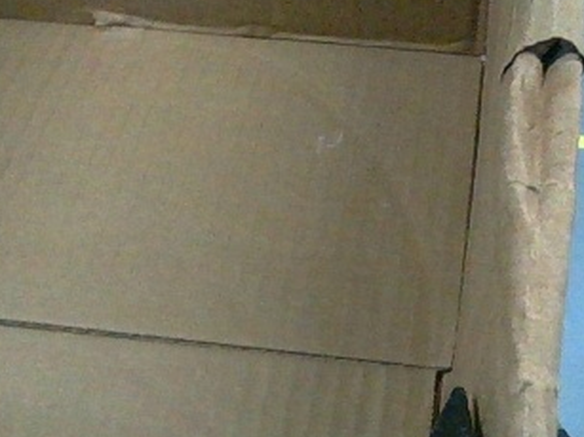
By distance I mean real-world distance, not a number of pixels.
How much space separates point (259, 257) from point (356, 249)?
0.118 feet

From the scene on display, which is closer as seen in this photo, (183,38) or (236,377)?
(236,377)

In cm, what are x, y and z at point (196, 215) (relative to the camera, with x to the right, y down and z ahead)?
(-3.5, -0.1, 30.2)

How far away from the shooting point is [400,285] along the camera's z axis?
0.274m

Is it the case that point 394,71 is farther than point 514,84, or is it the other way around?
point 394,71

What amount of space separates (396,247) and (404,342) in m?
0.038

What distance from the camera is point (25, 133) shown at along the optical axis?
335 millimetres

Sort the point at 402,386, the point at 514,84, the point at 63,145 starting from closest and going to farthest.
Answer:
the point at 514,84 < the point at 402,386 < the point at 63,145

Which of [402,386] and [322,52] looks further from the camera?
[322,52]

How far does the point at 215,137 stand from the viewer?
1.049 feet

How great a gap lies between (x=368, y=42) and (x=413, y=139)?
5.5 centimetres

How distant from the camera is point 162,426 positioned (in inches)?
10.31

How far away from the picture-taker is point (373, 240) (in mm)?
285

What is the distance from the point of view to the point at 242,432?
0.256 meters

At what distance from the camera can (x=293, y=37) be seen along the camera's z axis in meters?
0.340

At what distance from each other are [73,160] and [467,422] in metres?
0.268

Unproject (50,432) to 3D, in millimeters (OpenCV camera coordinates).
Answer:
(-78, 71, 267)

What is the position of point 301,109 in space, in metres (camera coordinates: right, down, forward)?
(0.005, -0.045, 0.321)

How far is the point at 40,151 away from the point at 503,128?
0.900ft

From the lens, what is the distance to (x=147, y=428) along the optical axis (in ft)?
0.861

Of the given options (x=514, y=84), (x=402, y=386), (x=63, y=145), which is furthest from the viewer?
(x=63, y=145)

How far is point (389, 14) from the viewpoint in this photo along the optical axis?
1.036 ft
